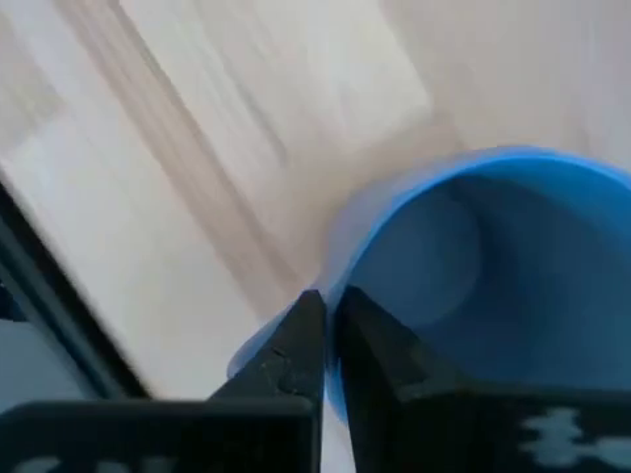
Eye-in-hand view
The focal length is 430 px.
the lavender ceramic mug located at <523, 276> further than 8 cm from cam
yep

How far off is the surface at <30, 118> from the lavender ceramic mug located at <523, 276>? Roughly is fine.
Estimated: 22 cm.

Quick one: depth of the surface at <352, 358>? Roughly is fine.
Roughly 8 cm.

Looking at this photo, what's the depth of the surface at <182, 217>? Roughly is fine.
Maybe 19 cm.

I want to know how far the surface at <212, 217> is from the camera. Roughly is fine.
19 cm.

